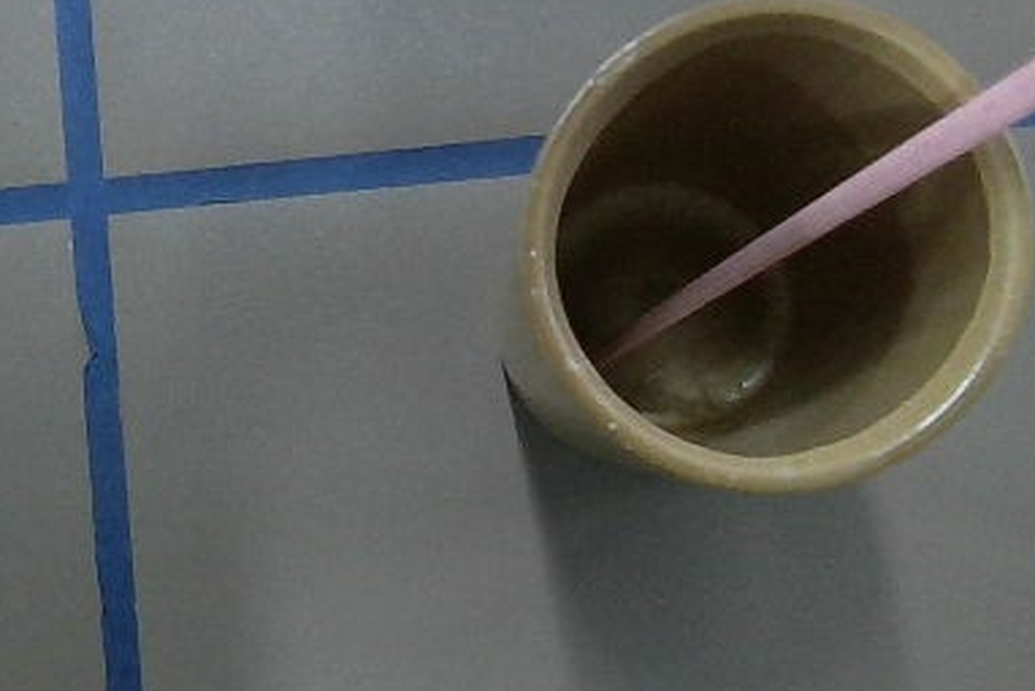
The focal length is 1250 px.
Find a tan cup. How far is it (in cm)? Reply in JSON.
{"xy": [749, 104], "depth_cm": 25.0}
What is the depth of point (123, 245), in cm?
34.3
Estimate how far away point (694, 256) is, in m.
0.325
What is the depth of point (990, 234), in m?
0.208
